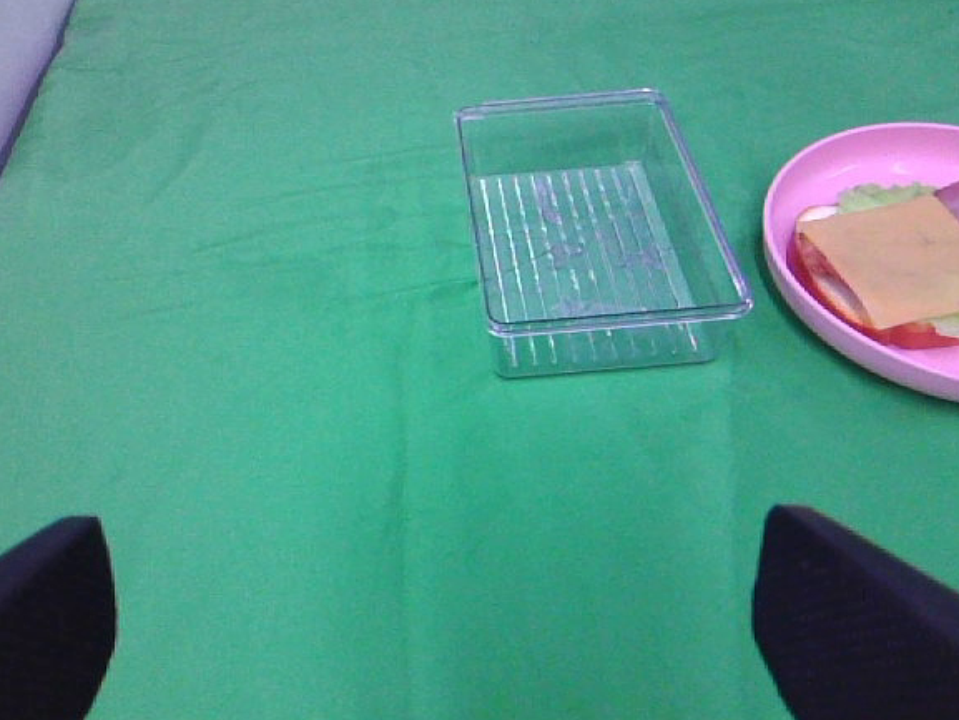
What distance along the pointing axis separates the jaws from the cheese? Tell me briefly. Close to 33.3 cm.
Left/right offset of the cheese with respect to the end effector? Answer in a sentence. It's 25.7 cm right.
